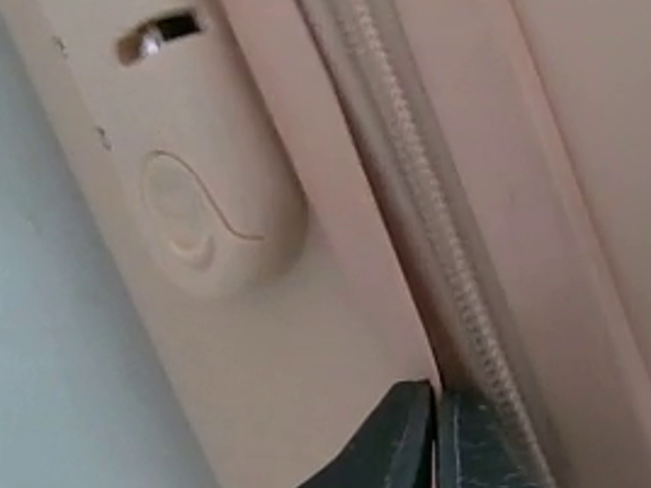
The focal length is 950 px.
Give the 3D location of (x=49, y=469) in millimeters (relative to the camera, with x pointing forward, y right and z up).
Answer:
(219, -60, -50)

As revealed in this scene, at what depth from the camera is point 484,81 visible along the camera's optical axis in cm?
14.1

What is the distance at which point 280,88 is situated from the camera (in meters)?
0.16

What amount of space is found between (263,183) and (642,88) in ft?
0.22

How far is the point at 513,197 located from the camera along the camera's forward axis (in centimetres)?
14.2

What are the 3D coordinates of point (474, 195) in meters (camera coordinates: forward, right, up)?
(0.144, 0.023, 0.007)

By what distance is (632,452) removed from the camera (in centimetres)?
14.3

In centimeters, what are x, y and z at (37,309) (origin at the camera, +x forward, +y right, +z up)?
(22.8, -6.4, -1.5)

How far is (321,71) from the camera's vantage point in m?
0.15

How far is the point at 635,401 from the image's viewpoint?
0.471ft

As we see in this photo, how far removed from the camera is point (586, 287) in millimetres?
142

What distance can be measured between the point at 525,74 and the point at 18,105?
0.469 ft

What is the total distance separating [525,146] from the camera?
0.14 metres

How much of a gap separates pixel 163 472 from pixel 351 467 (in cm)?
14.1

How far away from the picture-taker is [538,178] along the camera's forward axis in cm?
14.1
